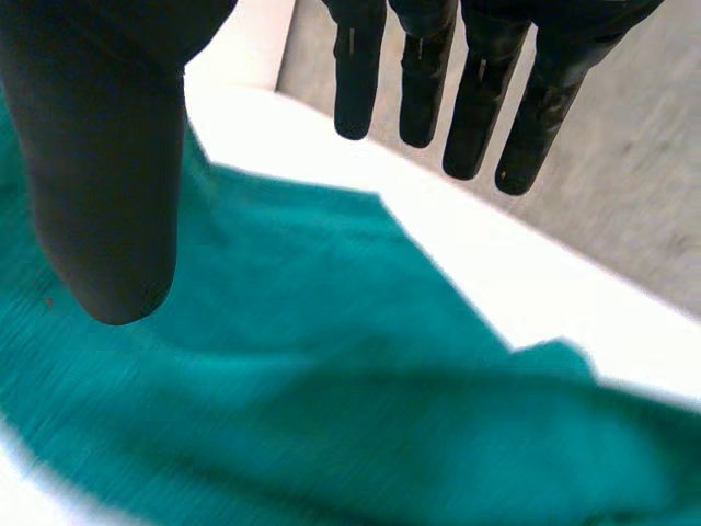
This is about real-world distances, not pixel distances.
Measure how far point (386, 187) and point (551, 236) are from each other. 10 inches.
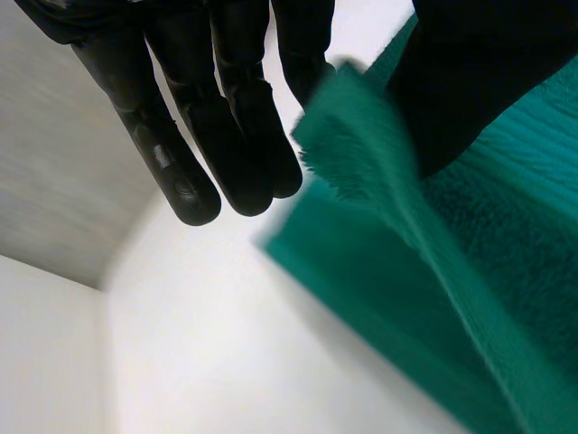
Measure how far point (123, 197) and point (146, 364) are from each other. 13 inches.
